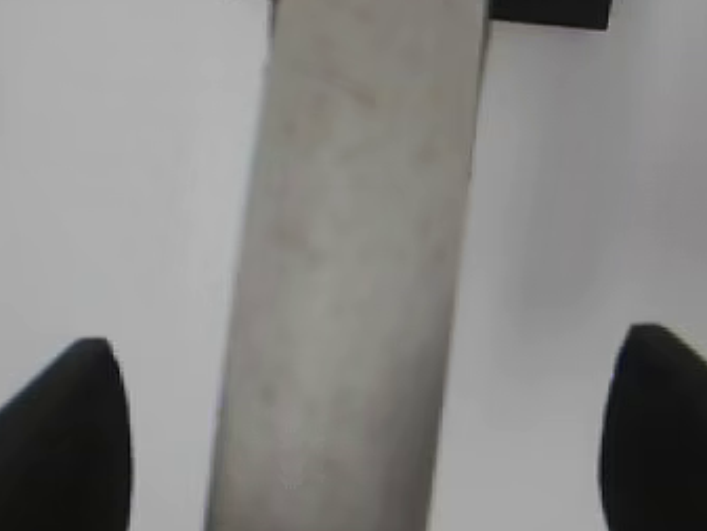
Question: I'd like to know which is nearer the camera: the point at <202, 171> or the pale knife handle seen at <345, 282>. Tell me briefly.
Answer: The pale knife handle seen at <345, 282> is in front.

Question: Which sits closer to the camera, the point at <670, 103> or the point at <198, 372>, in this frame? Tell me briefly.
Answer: I'd say the point at <670, 103>.

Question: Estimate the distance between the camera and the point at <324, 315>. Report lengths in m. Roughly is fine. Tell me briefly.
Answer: Depth: 0.08m.

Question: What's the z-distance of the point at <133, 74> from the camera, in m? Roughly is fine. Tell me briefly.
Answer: It's about 0.22m away.

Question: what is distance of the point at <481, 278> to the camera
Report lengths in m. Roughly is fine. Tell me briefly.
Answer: About 0.23m from the camera.

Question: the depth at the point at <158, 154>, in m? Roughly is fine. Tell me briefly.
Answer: 0.23m from the camera.

